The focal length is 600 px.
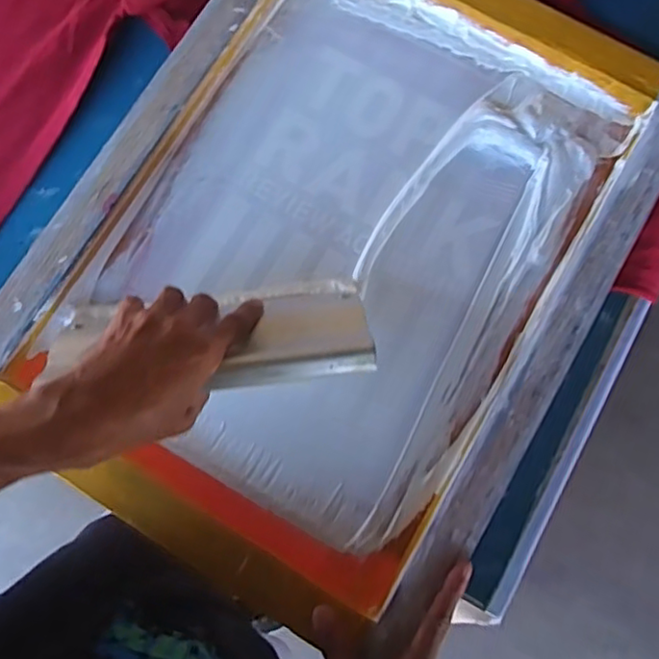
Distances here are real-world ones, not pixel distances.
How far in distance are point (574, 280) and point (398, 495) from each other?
0.246 m

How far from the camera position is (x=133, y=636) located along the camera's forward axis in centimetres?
39.4

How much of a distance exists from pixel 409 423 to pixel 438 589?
13.5cm

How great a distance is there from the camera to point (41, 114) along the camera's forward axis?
583 millimetres

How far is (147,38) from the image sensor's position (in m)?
0.596

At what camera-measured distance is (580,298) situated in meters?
0.542

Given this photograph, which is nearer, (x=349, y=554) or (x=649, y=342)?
(x=349, y=554)

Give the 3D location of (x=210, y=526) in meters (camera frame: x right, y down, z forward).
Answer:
(-0.100, 0.163, 0.503)

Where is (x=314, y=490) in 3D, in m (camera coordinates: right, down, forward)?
(-0.014, 0.140, 0.533)

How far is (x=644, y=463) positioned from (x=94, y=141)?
5.453 ft

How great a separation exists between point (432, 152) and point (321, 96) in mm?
124

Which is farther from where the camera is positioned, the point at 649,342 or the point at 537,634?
the point at 649,342

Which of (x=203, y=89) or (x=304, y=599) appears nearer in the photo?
(x=304, y=599)

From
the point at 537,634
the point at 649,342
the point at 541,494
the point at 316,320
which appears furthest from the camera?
the point at 649,342

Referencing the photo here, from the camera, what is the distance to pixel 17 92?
1.931ft

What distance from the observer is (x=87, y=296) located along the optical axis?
0.555m

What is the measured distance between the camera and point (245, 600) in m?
0.490

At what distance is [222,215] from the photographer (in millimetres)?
572

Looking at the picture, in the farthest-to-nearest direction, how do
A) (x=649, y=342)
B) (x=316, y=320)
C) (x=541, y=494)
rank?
(x=649, y=342) → (x=541, y=494) → (x=316, y=320)

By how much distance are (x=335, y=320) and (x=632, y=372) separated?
5.027 feet

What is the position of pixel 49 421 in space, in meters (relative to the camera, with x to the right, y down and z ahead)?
(-0.169, 0.055, 0.358)

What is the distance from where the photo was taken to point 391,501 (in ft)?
1.753

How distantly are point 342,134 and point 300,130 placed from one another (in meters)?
0.041
